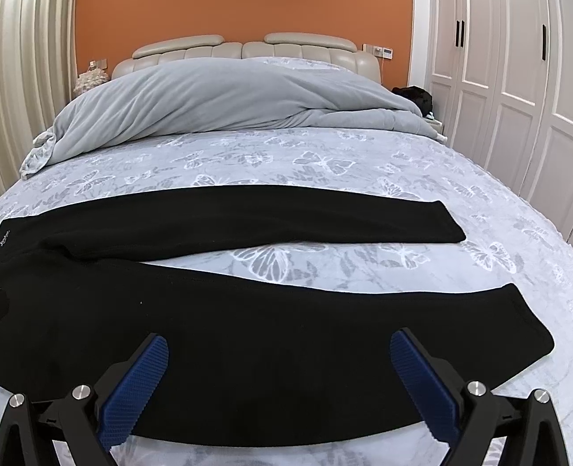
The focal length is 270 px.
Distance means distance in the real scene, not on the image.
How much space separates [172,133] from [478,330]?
96.2cm

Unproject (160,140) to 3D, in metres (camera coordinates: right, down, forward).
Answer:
(-0.411, -0.313, 0.799)

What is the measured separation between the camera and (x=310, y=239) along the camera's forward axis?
1.150 ft

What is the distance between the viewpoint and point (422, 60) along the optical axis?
5.554 feet

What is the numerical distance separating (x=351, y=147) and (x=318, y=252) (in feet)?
1.69

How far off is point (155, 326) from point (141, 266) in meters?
0.09

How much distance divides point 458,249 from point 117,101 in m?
1.00

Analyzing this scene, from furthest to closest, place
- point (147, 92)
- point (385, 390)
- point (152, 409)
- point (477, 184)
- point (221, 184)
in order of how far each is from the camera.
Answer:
point (147, 92), point (477, 184), point (221, 184), point (385, 390), point (152, 409)

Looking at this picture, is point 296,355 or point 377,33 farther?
point 377,33

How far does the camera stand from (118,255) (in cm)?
28.9

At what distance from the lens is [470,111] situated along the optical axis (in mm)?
1361

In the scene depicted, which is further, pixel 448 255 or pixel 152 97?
pixel 152 97

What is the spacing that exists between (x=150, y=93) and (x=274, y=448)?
927 millimetres

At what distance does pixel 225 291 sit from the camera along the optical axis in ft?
0.86

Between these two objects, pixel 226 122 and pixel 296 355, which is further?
pixel 226 122

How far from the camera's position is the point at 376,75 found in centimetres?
152.8

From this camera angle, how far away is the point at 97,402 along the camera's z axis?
2.25 inches

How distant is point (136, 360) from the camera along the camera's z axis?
0.09 metres

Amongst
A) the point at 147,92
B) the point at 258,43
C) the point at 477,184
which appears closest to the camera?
the point at 477,184

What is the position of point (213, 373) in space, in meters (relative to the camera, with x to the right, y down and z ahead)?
(-0.058, 0.111, 0.190)

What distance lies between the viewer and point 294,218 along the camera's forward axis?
1.207 feet

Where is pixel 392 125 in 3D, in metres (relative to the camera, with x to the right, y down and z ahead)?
(0.426, -0.437, 0.981)

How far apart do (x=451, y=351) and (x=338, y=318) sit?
11.8 centimetres
